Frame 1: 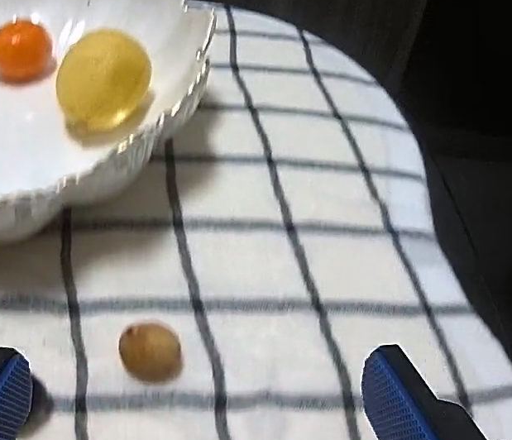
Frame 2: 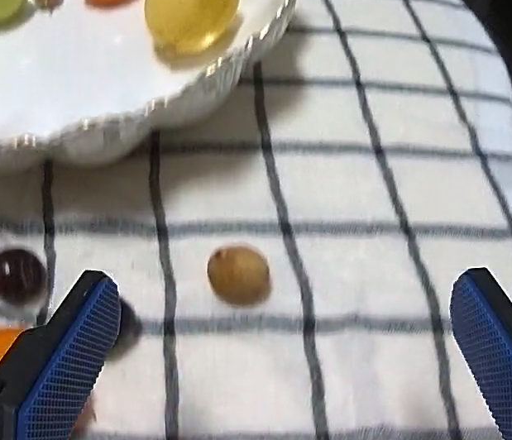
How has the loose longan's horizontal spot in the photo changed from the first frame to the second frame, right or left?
right
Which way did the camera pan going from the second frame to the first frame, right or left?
right
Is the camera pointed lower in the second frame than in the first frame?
yes
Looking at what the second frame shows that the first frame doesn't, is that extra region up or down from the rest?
down
